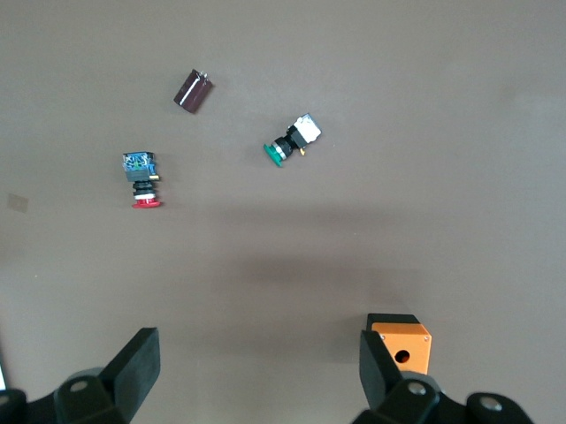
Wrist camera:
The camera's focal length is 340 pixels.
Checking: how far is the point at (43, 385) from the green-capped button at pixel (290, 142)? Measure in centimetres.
57.4

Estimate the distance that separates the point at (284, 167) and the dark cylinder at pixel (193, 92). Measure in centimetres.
16.1

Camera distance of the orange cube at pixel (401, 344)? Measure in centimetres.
48.8

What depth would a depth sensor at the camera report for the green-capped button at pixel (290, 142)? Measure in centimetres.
47.5

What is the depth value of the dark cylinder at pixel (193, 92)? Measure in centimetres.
46.1

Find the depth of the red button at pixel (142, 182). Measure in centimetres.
48.5

